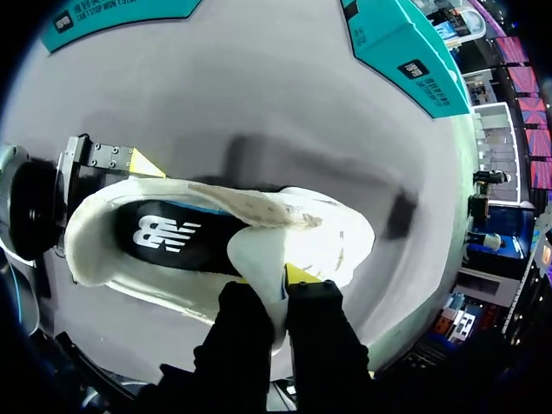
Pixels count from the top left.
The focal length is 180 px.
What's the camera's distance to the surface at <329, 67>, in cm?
About 21.6 cm from the camera.
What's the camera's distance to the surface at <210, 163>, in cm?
About 18.0 cm from the camera.
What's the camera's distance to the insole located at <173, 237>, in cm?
About 13.7 cm from the camera.
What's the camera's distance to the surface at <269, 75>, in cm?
About 18.8 cm from the camera.
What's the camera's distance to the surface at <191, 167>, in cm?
About 17.3 cm from the camera.
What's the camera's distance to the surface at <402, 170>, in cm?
About 29.2 cm from the camera.
